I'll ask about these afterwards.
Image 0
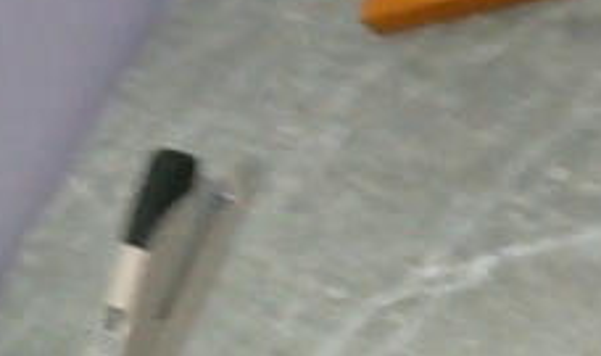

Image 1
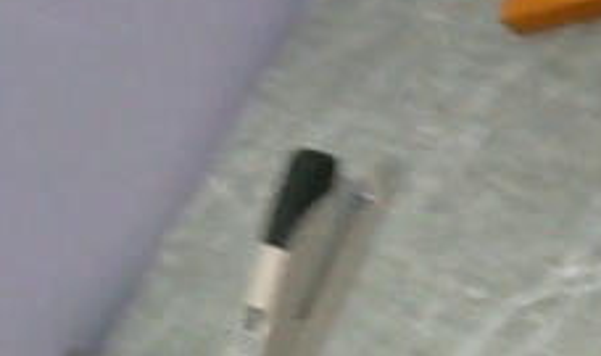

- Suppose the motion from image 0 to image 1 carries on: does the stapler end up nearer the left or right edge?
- right
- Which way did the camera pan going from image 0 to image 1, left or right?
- left
